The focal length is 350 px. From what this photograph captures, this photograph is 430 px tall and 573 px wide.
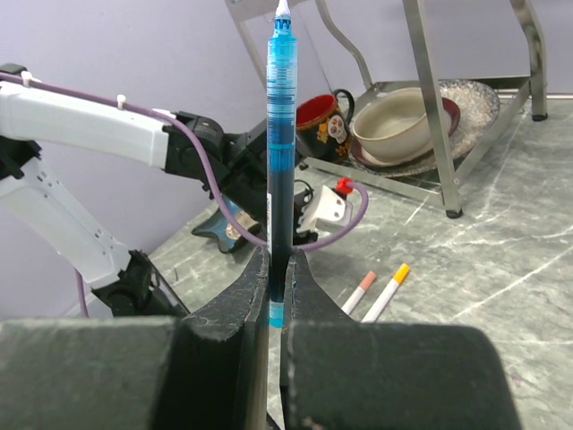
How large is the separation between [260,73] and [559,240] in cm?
57.0

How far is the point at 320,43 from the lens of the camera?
3.257ft

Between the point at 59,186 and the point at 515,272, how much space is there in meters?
0.594

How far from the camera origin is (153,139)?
39.3 centimetres

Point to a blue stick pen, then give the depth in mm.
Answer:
(279,134), 116 mm

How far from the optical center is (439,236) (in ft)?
1.690

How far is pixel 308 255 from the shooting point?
1.984 ft

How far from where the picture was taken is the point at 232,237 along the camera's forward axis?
73.1 centimetres

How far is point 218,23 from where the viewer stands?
2.754 ft

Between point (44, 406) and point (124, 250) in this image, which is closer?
point (44, 406)

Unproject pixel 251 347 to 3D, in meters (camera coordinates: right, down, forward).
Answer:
(-0.007, 0.023, 0.059)

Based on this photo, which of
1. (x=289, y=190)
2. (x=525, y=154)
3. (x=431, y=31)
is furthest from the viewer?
(x=431, y=31)

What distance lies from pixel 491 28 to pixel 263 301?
0.768 metres

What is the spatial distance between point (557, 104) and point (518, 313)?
0.443 meters

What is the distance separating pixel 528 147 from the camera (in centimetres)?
57.2

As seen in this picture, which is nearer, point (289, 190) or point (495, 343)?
point (289, 190)

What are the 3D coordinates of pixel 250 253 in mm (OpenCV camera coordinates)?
(-83, 78, 677)

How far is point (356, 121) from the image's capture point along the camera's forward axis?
0.656 meters
